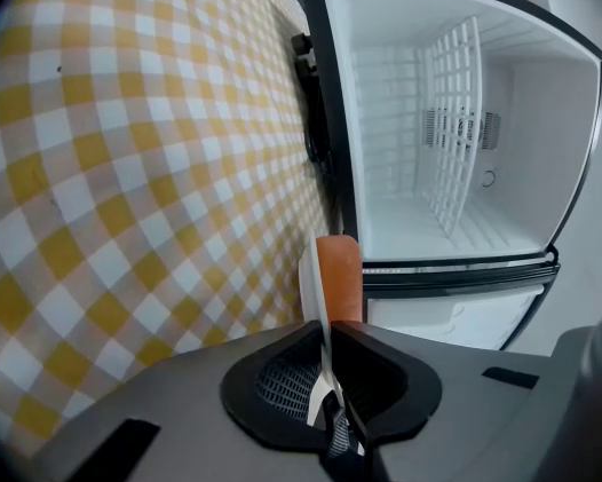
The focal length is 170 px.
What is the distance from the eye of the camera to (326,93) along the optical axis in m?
0.15

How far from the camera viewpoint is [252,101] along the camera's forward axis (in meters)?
0.10

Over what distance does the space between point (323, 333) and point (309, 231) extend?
0.12 meters

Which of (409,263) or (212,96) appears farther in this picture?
(409,263)

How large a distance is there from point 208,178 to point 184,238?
3.1cm

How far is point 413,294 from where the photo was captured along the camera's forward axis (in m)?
0.24

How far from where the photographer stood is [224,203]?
84 millimetres

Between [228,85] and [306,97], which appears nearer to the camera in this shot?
[228,85]

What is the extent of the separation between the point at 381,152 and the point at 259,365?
424mm

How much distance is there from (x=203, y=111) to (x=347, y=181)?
6.97 inches

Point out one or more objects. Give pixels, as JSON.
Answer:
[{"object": "orange food", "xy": [339, 274]}]

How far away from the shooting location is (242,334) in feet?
0.29

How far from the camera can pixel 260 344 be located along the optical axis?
7.8 cm

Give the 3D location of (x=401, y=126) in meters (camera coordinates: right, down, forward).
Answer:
(0.208, -0.246, 0.290)

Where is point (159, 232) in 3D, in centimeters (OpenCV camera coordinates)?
(-5.0, -0.2, 5.4)

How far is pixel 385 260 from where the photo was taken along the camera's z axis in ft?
0.91

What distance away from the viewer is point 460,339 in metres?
0.27

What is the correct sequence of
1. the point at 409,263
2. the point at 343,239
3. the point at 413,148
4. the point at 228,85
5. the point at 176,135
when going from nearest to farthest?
the point at 176,135
the point at 228,85
the point at 343,239
the point at 409,263
the point at 413,148
